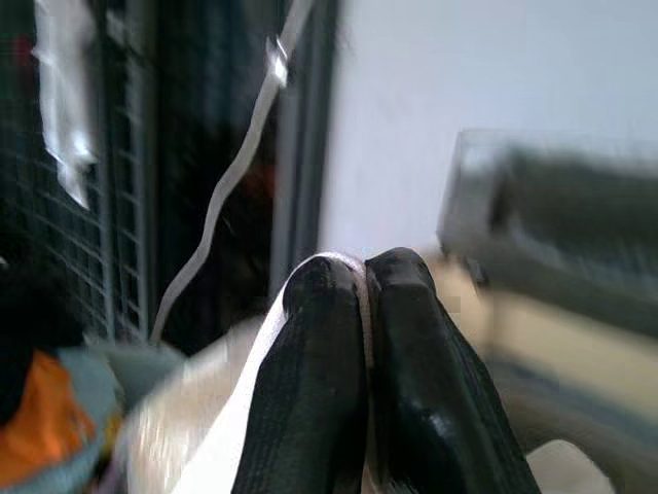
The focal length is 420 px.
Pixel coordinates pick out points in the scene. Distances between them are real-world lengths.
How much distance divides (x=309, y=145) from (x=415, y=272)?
2.251ft

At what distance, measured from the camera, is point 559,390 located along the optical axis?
372mm

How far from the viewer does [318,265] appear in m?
0.08

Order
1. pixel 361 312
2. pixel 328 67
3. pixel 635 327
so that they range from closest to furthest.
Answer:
pixel 361 312 < pixel 635 327 < pixel 328 67

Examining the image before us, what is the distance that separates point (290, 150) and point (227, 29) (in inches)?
11.89

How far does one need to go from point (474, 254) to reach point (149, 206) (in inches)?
40.43

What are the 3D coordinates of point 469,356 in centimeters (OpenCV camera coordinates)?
(2.1, 1.8, 6.3)

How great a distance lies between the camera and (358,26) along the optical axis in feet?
2.05

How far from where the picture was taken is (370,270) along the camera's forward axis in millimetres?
89

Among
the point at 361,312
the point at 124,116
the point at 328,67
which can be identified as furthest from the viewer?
the point at 124,116

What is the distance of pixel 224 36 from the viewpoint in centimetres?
84.4

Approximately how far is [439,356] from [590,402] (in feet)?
1.25

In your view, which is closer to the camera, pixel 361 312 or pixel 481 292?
pixel 361 312

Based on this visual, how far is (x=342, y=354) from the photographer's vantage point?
0.202 ft

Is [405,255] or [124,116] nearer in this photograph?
[405,255]

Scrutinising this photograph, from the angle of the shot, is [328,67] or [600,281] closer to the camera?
[600,281]

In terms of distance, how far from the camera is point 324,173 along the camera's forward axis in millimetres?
753

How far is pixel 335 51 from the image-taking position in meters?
0.66

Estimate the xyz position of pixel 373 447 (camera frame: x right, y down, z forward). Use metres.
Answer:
(0.008, 0.034, 0.068)

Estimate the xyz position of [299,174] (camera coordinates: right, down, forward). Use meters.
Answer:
(-0.052, -0.117, 0.775)

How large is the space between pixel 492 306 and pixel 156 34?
932 mm

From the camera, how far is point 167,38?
0.93 metres

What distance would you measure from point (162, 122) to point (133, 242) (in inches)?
16.56
